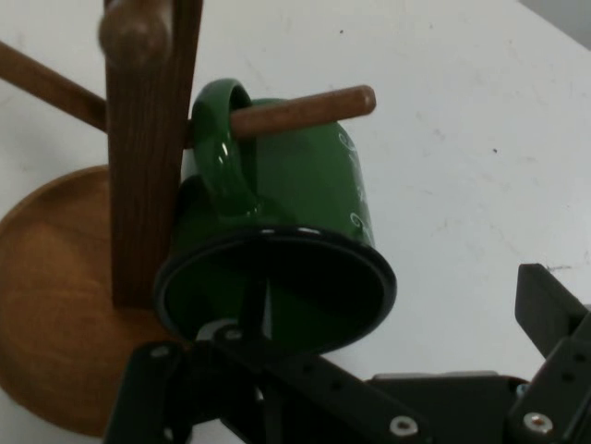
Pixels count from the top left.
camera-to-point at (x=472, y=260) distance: 36.4 centimetres.
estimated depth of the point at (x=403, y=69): 44.7 centimetres.
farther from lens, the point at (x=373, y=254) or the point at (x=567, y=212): The point at (x=567, y=212).
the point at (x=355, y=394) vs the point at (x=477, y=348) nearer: The point at (x=355, y=394).
